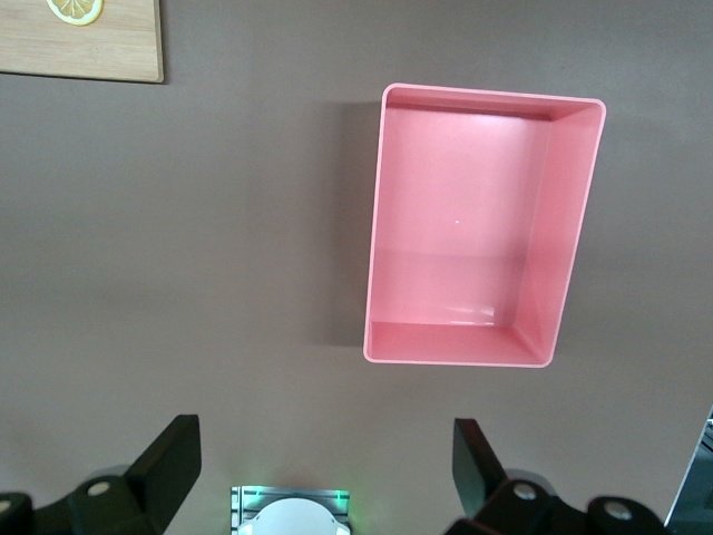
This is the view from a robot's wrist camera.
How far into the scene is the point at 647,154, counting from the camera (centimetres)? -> 56.8 centimetres.
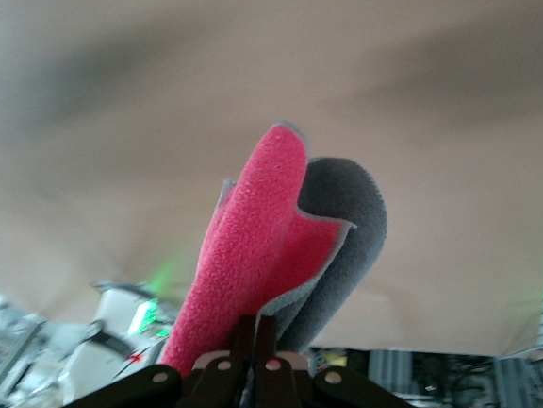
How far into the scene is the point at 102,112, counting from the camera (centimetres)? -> 51.8 centimetres.
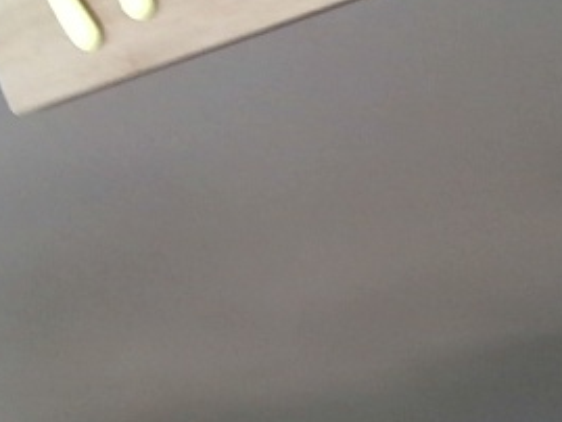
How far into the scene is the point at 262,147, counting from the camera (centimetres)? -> 54.1 centimetres.
